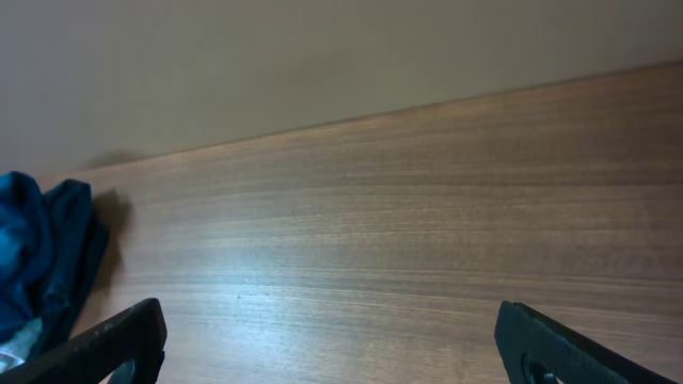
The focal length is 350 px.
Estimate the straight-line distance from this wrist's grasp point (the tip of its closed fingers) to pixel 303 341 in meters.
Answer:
0.328

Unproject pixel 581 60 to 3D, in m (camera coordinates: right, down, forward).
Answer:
(0.256, -0.138, 0.361)

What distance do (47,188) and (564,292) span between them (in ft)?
3.112

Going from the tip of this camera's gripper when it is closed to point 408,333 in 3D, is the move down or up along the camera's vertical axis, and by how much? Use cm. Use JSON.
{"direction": "down", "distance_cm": 11.1}

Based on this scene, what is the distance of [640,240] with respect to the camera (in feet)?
1.013

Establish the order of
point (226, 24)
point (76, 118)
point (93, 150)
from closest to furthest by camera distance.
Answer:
point (226, 24), point (76, 118), point (93, 150)

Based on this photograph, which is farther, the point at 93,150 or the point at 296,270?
the point at 93,150

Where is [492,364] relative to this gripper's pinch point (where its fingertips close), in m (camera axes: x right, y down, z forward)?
(0.142, 0.124, 0.220)

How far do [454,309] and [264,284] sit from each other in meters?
0.230

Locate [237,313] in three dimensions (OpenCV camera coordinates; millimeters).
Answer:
(-128, 155, 439)

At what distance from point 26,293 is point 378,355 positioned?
20.70 inches

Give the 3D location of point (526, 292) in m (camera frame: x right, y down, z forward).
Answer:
(0.179, 0.097, 0.327)

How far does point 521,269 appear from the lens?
0.336 meters

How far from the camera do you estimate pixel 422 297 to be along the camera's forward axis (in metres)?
0.362

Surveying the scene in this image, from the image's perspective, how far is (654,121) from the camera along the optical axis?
0.342 meters

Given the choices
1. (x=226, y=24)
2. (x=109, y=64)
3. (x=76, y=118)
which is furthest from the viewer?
(x=76, y=118)

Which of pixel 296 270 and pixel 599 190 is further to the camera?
pixel 296 270

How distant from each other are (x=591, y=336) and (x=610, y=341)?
0.013 metres

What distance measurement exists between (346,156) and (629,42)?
1.050ft

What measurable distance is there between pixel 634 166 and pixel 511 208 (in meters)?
0.118

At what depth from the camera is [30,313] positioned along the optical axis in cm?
51.0

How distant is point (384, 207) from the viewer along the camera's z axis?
0.418m

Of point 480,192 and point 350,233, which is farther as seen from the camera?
point 350,233

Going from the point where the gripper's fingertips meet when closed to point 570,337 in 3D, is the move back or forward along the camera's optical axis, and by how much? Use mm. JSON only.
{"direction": "back", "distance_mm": 24}

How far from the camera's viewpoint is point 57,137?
23.26 inches

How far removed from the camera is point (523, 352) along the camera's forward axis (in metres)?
0.083

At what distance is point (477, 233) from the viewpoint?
365mm
